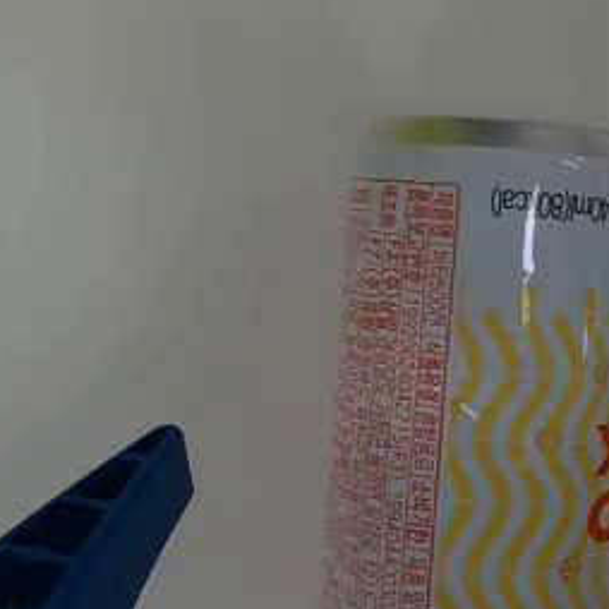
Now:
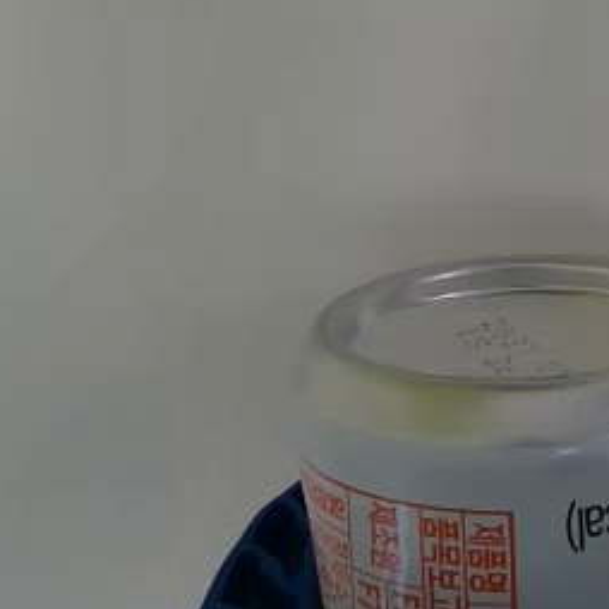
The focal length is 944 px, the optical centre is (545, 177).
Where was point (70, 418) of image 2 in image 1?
[193, 277]
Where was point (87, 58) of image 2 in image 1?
out of view
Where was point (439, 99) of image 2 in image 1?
[472, 8]
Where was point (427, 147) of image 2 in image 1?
[465, 45]
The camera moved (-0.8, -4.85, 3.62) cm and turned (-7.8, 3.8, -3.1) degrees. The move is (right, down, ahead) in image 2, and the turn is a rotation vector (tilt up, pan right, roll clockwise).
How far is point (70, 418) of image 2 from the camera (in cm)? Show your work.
Match in image 1: (193, 277)
Lens distortion: small
Corrected for the turn = (193, 277) rotated by (7.8, -3.8, 3.1) degrees = (120, 128)
Parallax in y = 128 − 418 = -290 px
Pixels from centre = 128 − 177 = -49 px
Depth = (focal length × move down − pixels from centre × move ahead) / parallax = (944 × (-4.85) − (-49) × 3.62) / (-290) = (-4578.4 − (-177.38)) / (-290) = -4401.02 / (-290) = 15.2 cm
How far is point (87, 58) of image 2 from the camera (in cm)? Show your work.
Match in image 1: out of view, so can't triangulate
Depth ≈ 14.7 cm
